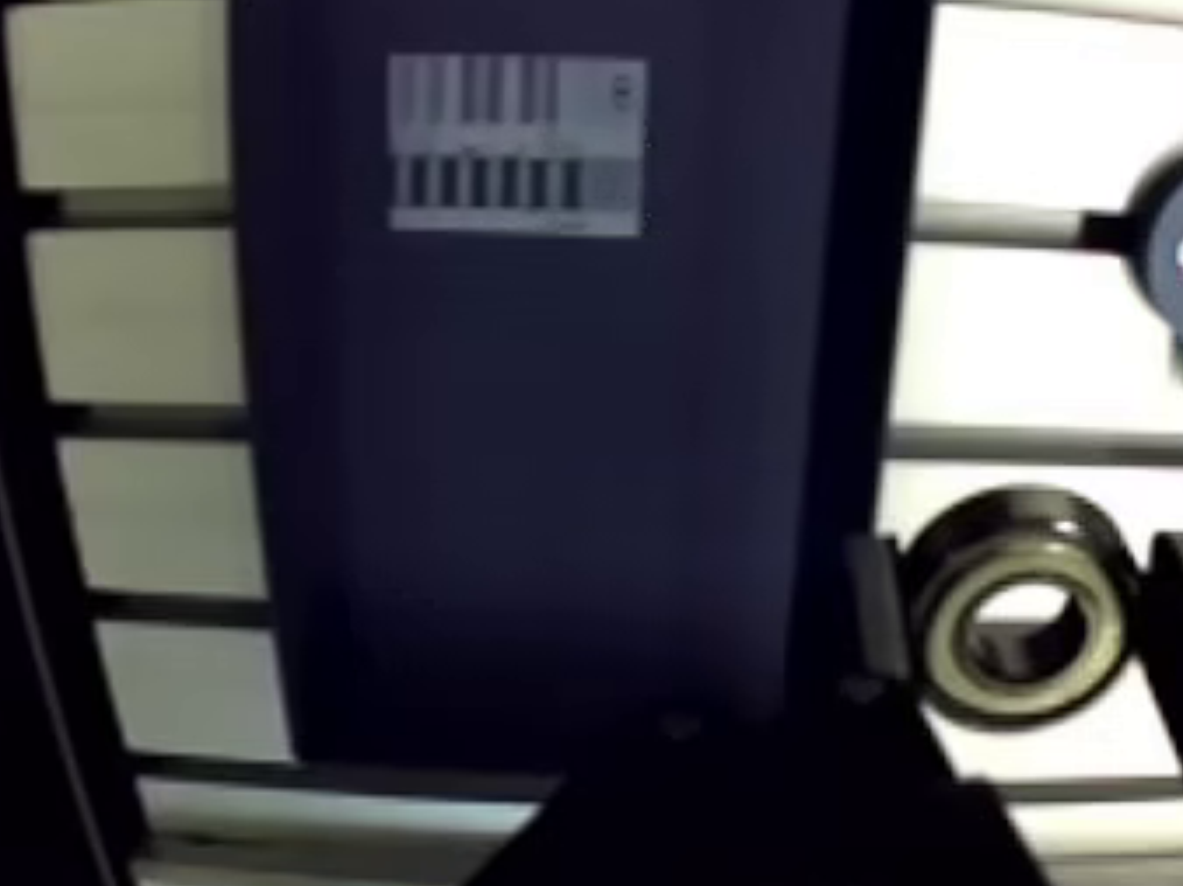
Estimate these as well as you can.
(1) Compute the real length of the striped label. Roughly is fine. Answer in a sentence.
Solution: The longest side of the striped label is approximately 5 centimetres.
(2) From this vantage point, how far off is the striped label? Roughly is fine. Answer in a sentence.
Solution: The striped label sits 25 centimetres from the camera.
